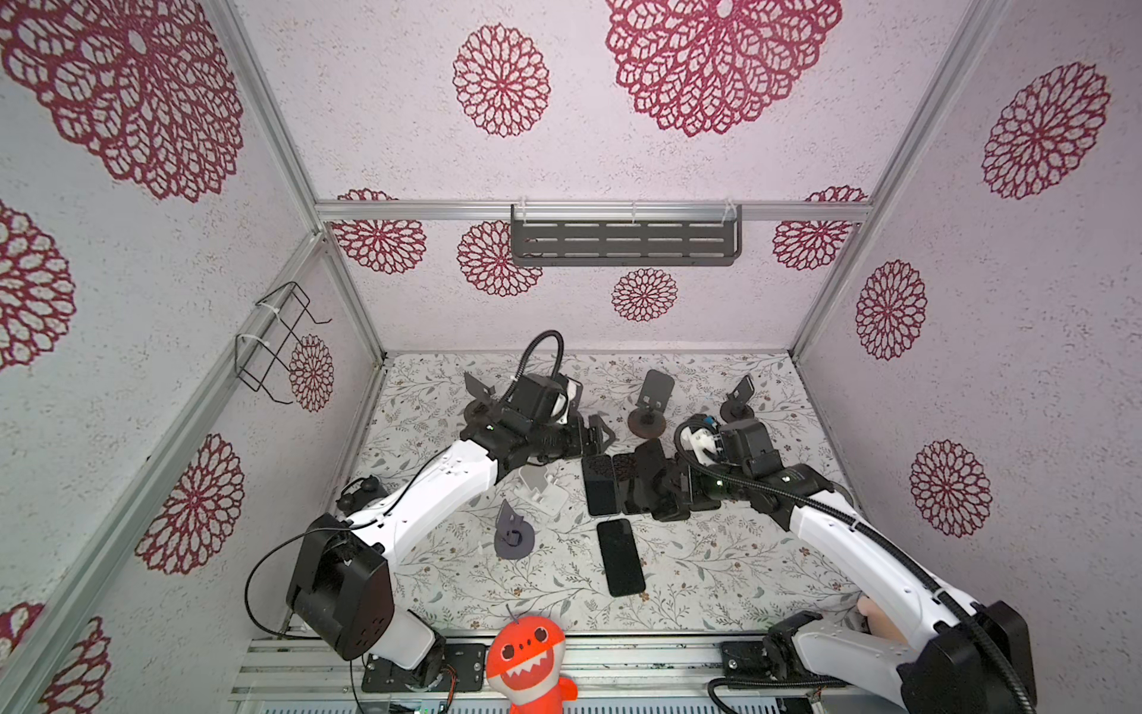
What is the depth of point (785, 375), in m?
1.198
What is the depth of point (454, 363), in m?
1.224
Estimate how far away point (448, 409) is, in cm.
111.8
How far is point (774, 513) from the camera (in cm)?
58.9
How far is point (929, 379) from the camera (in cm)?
83.6
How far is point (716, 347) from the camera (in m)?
1.286
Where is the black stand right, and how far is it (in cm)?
(745, 388), 103.5 cm
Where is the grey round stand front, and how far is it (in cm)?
(514, 536), 84.9 cm
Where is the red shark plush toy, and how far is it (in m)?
(526, 650), 0.695 m
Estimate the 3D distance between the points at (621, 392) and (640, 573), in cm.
46.4
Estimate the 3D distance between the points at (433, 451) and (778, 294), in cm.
95.2
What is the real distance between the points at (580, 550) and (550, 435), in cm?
32.2
